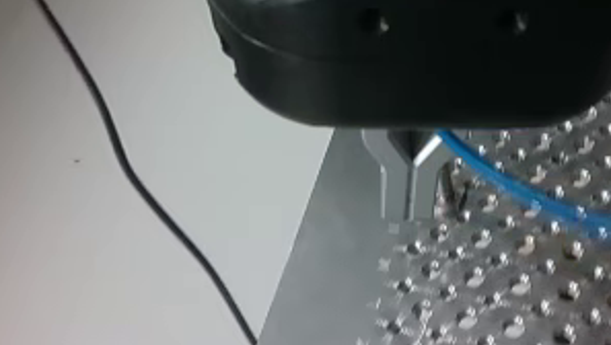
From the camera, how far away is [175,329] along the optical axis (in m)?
1.110

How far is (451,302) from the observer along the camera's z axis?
273mm

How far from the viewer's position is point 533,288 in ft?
0.868

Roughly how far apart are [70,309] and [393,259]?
105.4 cm

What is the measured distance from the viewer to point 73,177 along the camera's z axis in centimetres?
140.9

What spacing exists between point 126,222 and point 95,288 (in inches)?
5.55

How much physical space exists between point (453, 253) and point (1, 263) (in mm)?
1256

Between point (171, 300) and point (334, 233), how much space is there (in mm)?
892

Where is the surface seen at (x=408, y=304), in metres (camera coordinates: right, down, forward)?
(0.046, 0.060, 0.279)

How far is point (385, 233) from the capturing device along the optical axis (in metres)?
0.303

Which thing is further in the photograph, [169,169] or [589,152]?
[169,169]

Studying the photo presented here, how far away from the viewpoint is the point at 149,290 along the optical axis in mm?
1175

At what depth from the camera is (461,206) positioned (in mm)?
297

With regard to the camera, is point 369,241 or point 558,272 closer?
point 558,272

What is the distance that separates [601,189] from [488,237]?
5.7 cm

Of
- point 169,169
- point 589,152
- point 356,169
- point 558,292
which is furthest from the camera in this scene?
point 169,169

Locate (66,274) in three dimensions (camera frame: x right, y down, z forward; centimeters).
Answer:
(-45.9, 19.7, 126.1)

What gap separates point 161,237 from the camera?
1232 mm

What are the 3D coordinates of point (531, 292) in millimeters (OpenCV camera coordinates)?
(98, 52, 264)

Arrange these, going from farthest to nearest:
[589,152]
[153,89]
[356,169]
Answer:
[153,89] → [356,169] → [589,152]

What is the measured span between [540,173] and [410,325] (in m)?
0.098

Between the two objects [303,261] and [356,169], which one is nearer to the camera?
[303,261]

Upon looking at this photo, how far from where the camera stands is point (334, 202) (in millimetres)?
322
